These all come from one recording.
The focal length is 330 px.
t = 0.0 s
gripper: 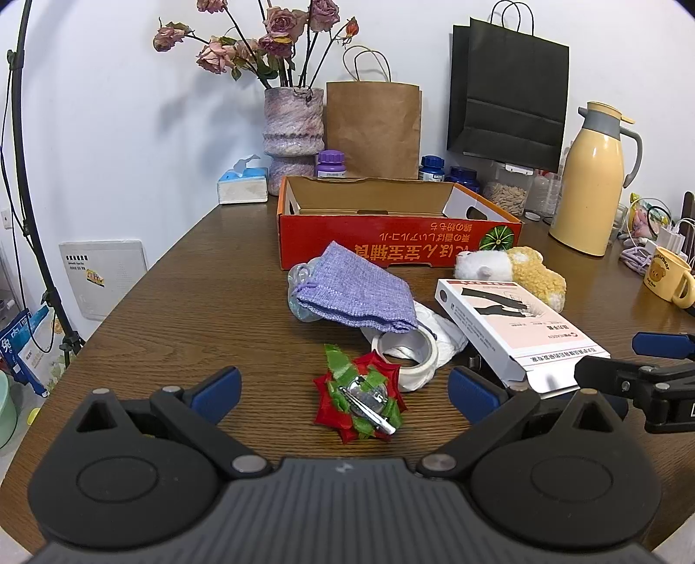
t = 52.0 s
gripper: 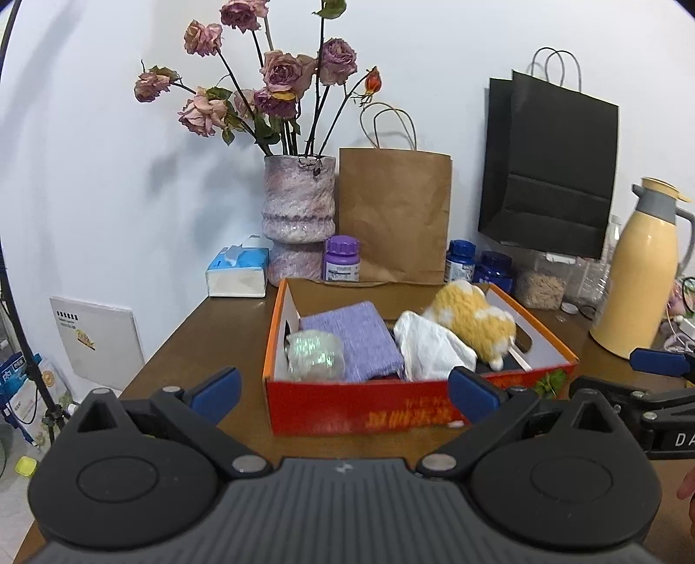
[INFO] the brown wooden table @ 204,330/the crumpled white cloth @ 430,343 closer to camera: crumpled white cloth
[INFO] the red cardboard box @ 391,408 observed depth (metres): 0.27
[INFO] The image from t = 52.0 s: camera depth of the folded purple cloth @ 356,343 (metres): 0.37
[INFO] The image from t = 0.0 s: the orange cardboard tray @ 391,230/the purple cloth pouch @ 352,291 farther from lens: orange cardboard tray
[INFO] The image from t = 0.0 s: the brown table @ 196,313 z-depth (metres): 0.31
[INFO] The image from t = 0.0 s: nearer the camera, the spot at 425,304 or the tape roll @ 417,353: tape roll @ 417,353
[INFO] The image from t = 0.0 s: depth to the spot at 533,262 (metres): 0.33
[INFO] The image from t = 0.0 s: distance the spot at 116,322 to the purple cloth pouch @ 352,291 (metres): 0.25
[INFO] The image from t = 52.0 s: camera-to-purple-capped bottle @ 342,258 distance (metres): 0.55
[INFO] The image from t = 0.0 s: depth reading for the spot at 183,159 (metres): 0.73
